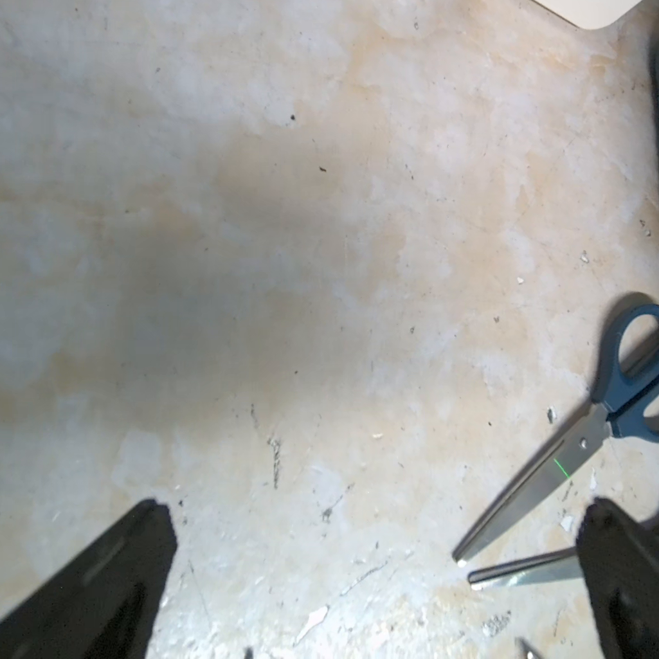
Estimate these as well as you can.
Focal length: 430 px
Q1. Tell me how far the end effector's fingertips are from the dark-blue-handled scissors. Measure in millimetres.
A1. 167 mm

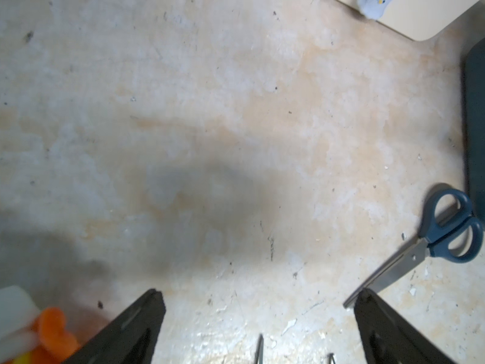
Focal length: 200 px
Q2. Tell me how far the end effector's fingertips are from the dark-blue-handled scissors. Measure in millimetres.
A2. 184 mm

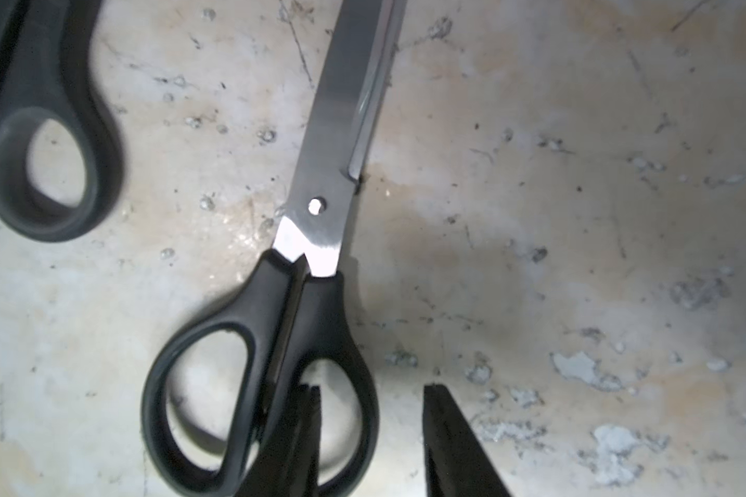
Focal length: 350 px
Q3. Tell me how far the end effector's fingertips are from the large black-handled scissors seen at (13,36). Measure in millimetres.
A3. 127 mm

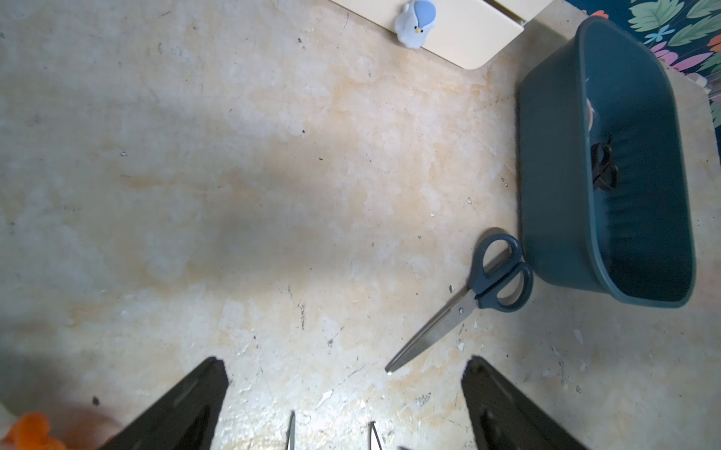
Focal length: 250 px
Q4. Tell me how far the end effector's fingertips are from the dark-blue-handled scissors. Measure in millimetres.
A4. 170 mm

